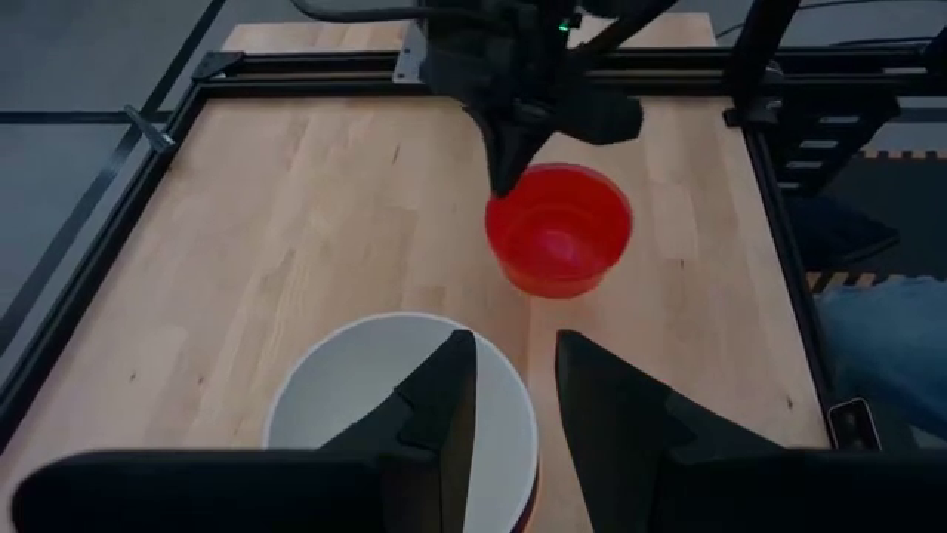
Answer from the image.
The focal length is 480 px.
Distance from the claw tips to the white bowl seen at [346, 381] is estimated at 228 millimeters.
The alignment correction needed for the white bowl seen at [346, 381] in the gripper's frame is 95 millimeters to the left and 118 millimeters down.
